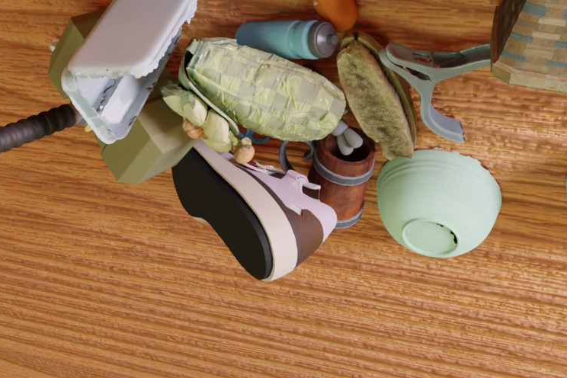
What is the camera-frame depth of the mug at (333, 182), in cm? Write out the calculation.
Edges: (335, 138), (335, 228)
True size across the line of sight ≈ 11.0 cm
Apparent size = 228 - 138 = 90 px
Focal length ≈ 700 px
Distance from the camera = focal length × true size / apparent size = 700 × 11.0 / 90 = 85.6 cm
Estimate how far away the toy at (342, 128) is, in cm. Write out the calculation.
Edges: (305, 63), (354, 150)
True size across the line of sight ≈ 11.4 cm
Apparent size = √((354 - 305)² + (150 - 63)²) = 100 px
Distance from the camera = focal length × true size / apparent size = 700 × 11.4 / 100 = 79.8 cm
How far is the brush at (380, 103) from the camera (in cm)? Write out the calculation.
Edges: (342, 38), (411, 156)
True size across the line of sight ≈ 14.9 cm
Apparent size = √((411 - 342)² + (156 - 38)²) = 137 px
Distance from the camera = focal length × true size / apparent size = 700 × 14.9 / 137 = 76.1 cm
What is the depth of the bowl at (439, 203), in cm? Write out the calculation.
Edges: (377, 201), (502, 201)
True size across the line of sight ≈ 15.0 cm
Apparent size = 502 - 377 = 125 px
Distance from the camera = focal length × true size / apparent size = 700 × 15.0 / 125 = 84.0 cm
